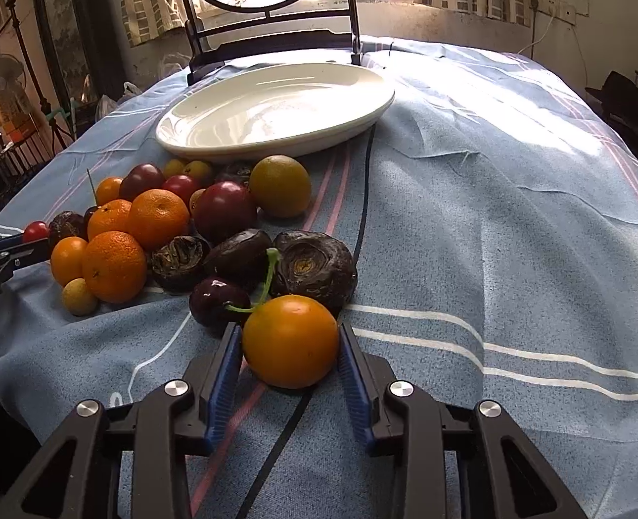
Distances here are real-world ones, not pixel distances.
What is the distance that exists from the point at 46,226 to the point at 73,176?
19.6 centimetres

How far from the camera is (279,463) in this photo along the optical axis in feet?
0.28

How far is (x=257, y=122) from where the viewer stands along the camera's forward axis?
30.1 cm

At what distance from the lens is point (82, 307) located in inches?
5.78

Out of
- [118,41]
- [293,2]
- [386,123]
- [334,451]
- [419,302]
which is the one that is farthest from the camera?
[118,41]

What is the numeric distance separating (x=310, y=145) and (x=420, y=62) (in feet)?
1.43

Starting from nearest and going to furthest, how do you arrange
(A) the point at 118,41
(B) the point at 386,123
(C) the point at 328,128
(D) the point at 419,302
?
(D) the point at 419,302
(C) the point at 328,128
(B) the point at 386,123
(A) the point at 118,41

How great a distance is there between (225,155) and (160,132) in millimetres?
110

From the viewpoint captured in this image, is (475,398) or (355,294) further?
(355,294)

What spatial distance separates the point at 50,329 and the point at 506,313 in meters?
0.26

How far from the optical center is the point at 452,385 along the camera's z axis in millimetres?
106

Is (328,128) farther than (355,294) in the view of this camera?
Yes

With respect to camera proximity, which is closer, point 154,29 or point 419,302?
point 419,302

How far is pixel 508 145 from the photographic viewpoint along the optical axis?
0.25m

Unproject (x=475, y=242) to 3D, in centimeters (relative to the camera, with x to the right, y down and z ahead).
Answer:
(9.6, -1.0, 16.9)

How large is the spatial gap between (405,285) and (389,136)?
0.17 m

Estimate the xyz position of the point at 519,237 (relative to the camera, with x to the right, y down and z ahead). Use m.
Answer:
(0.127, -0.013, 0.163)

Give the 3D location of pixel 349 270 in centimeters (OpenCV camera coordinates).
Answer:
(1.4, 0.5, 14.1)

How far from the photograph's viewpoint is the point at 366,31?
0.98m

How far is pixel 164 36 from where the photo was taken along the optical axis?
1.00 m

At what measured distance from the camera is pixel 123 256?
14.6 centimetres

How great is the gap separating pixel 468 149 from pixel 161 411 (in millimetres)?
252

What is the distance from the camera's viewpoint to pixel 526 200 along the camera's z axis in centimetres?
17.3
